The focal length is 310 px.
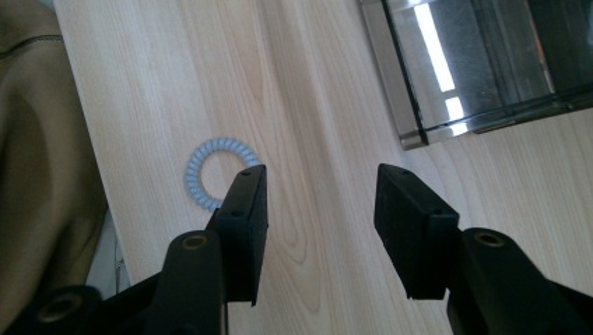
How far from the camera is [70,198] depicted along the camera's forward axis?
226mm

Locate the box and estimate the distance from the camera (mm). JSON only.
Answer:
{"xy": [481, 63], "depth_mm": 229}

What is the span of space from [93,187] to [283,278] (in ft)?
0.54

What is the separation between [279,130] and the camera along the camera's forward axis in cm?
21.9

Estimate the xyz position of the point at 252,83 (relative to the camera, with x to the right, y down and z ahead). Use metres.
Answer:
(-0.031, -0.060, 0.218)

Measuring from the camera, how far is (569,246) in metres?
0.23

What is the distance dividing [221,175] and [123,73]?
0.10 meters

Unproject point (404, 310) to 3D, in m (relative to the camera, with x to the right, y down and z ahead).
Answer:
(0.080, 0.105, 0.221)

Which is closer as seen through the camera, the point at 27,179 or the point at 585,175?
the point at 27,179

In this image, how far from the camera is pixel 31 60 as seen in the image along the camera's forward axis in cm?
22.9

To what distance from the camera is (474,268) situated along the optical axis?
0.06m

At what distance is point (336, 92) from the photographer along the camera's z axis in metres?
0.22

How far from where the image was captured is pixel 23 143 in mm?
213

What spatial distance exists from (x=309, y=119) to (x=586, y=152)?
0.706 ft

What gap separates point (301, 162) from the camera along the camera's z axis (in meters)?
0.22

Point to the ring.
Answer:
(203, 173)

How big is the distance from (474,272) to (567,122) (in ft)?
0.82
